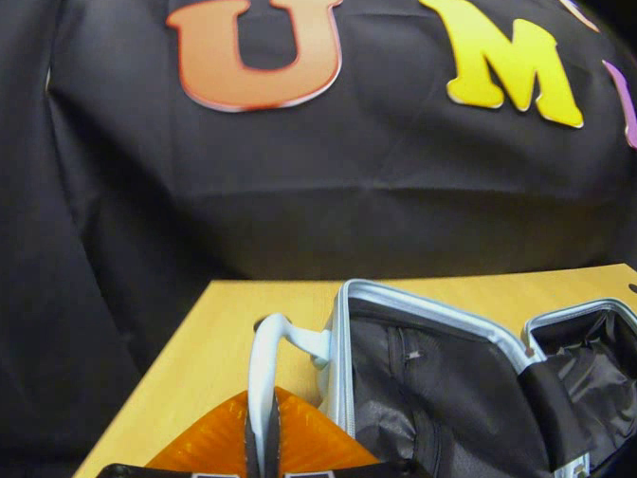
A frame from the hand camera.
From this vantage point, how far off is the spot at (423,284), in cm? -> About 47.5 centimeters from the camera.
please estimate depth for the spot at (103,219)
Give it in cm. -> It's roughly 41.6 centimeters from the lens.
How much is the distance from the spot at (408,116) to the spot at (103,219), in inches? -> About 20.8 inches, straight-line.
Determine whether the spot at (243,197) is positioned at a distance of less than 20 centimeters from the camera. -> no
